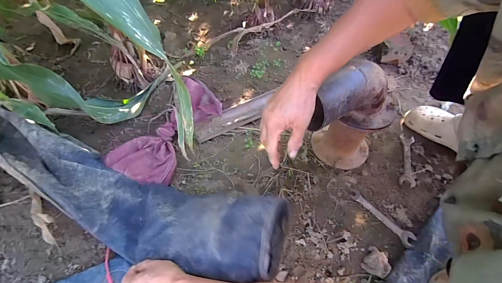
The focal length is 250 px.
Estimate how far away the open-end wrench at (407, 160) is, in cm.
65.0
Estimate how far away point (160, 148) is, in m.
0.596
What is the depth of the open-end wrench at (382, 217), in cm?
55.3
